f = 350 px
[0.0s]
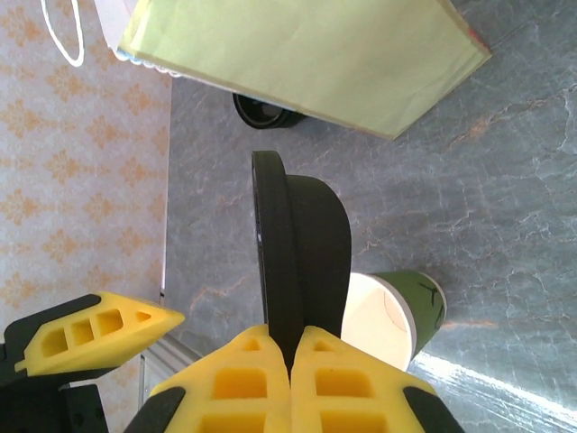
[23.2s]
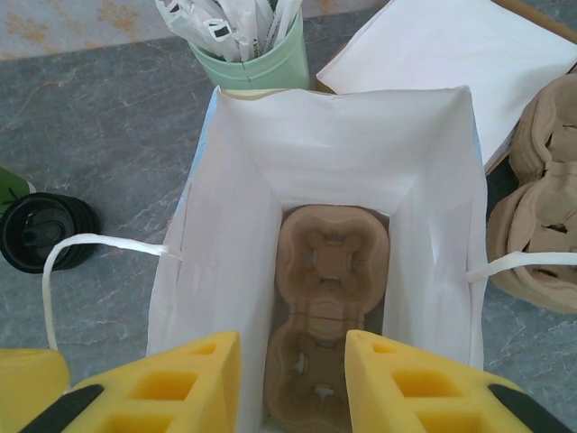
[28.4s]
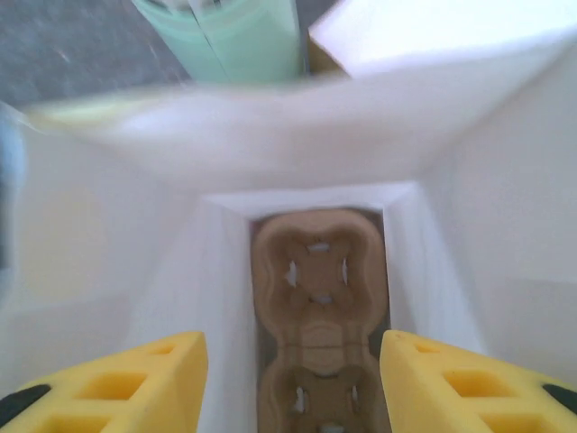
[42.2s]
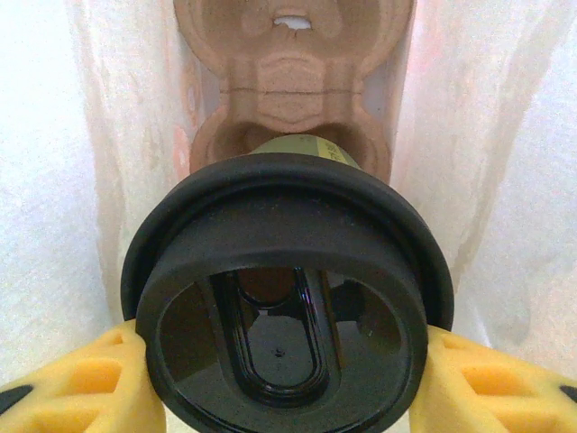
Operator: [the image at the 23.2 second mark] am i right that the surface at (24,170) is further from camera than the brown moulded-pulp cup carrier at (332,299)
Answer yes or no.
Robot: yes
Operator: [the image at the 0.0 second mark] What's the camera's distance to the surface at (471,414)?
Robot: 30.9 cm
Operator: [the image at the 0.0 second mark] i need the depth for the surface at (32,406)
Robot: 16.0 cm
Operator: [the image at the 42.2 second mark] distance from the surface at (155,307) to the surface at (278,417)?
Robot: 4.0 cm
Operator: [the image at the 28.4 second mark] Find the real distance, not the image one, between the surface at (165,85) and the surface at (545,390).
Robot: 38.5 cm
